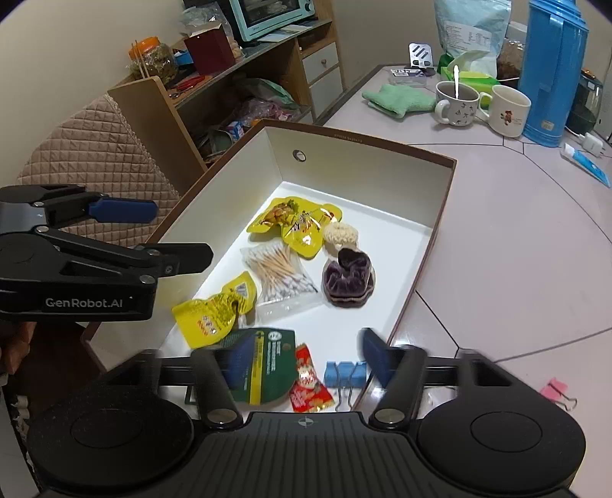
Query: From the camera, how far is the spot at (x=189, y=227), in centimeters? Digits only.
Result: 30.4
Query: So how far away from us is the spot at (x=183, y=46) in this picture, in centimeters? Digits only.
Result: 80.3
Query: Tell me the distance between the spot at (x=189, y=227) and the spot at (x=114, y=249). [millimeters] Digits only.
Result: 204
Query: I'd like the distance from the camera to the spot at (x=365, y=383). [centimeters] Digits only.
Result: 25.5
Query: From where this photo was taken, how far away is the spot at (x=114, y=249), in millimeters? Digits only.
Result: 108
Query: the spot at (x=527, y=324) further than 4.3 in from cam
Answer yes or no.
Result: Yes.
